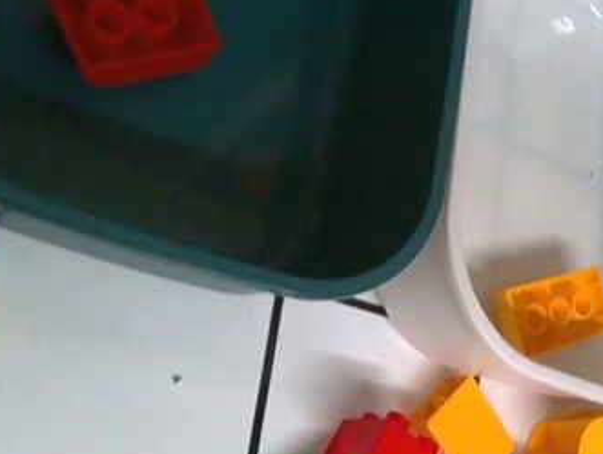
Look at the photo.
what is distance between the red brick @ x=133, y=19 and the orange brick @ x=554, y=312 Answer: 20.7cm
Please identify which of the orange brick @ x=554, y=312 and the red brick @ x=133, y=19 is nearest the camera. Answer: the red brick
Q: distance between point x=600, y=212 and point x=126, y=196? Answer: 24.5cm
